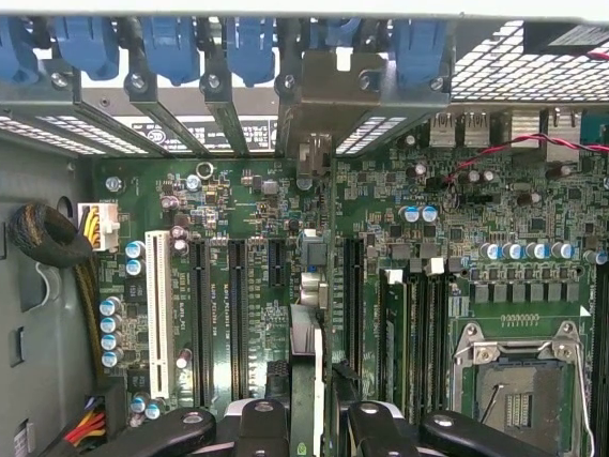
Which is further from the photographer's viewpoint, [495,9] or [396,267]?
[396,267]

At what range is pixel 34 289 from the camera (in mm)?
172

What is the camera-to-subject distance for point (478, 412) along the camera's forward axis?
0.23 m

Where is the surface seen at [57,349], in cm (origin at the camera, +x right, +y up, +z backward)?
(-11.5, -5.6, -18.9)

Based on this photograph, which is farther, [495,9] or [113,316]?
[113,316]

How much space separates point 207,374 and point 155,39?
17.5 centimetres

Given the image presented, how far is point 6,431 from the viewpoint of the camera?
152 millimetres

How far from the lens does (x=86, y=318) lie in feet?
0.70

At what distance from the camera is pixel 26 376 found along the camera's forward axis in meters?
0.17

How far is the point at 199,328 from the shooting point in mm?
222

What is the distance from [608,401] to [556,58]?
0.684 ft

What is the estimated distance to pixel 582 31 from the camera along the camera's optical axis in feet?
0.29

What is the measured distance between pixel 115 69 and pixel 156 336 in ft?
0.47

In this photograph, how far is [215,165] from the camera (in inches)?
8.74

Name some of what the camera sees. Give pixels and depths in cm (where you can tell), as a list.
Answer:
- green motherboard (238, 196): 22.3 cm
- gpu (307, 405)

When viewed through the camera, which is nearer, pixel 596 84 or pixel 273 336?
pixel 596 84

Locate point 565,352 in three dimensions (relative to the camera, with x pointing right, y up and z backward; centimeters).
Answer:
(14.8, -7.0, -23.9)

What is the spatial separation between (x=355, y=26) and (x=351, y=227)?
0.431 feet
